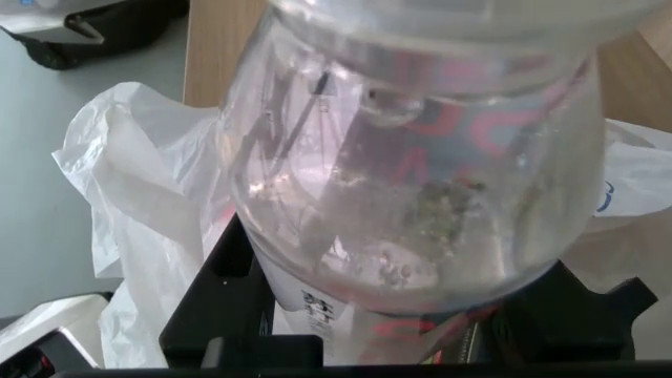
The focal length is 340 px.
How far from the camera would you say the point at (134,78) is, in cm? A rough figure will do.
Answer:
115 cm
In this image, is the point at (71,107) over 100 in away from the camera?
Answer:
no
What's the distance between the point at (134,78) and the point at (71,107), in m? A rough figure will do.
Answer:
0.22 m
